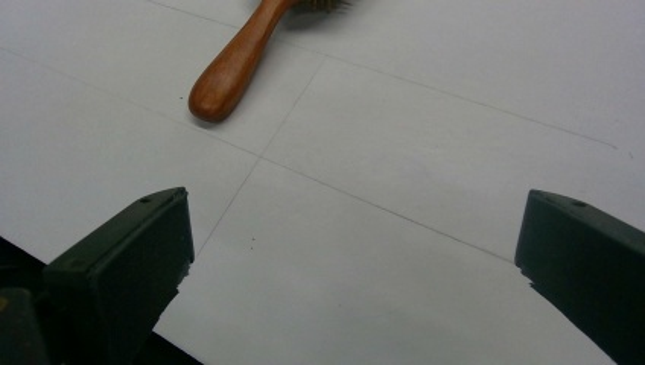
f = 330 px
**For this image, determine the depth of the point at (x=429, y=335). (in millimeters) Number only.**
159

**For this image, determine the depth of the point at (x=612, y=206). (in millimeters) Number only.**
179

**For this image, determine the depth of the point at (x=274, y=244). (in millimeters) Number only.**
182

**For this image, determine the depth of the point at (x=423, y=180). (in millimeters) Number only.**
193

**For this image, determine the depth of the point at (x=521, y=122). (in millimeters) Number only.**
204

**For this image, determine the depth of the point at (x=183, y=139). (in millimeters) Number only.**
215

